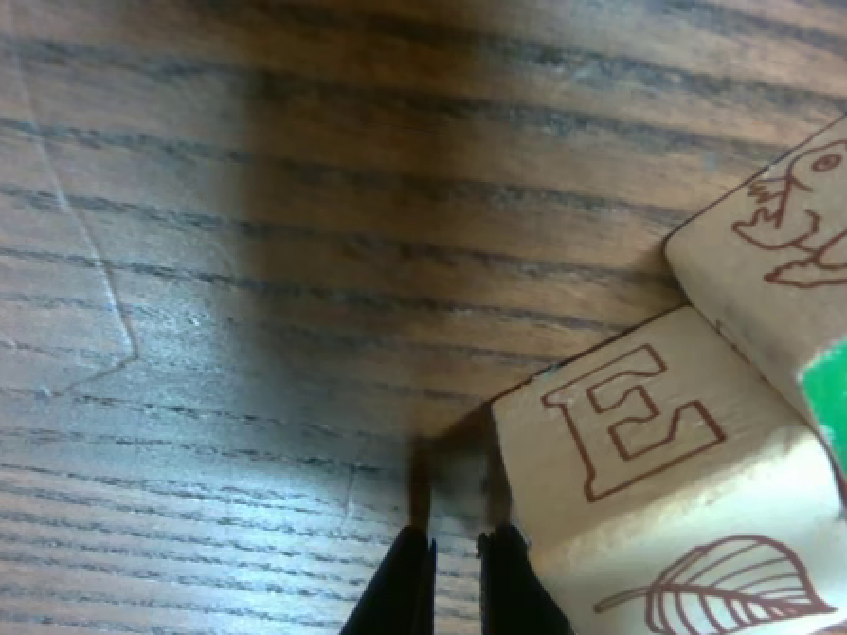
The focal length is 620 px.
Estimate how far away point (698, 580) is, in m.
0.065
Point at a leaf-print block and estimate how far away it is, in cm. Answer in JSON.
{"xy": [738, 586], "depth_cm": 6.6}
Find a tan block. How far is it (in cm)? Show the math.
Location: (669, 467)
Edge pixels: (531, 554), (818, 442)
Span in pixels = sqrt((818 - 531)^2 + (554 - 442)^2) = 308 px
Real span: about 3.0 cm
Depth = focal length * real span / span in pixels = 620 * 3.0 / 308 = 6.0 cm
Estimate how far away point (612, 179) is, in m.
0.074
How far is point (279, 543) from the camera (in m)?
0.098
